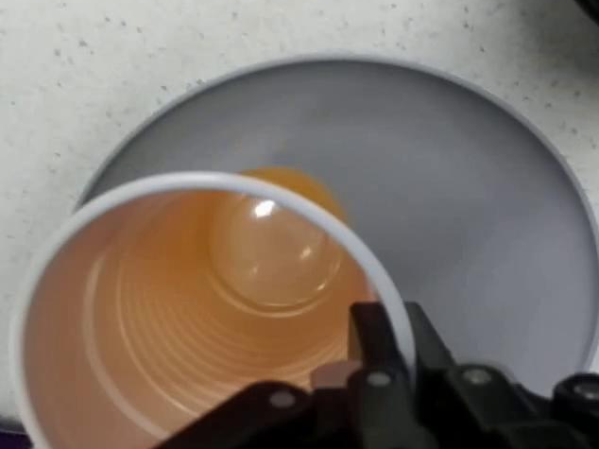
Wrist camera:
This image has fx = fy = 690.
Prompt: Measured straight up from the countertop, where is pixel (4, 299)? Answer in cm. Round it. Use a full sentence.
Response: Relative to the countertop, the height of pixel (4, 299) is 0 cm.

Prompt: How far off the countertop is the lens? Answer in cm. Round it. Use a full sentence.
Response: The camera is 31 cm above the countertop.

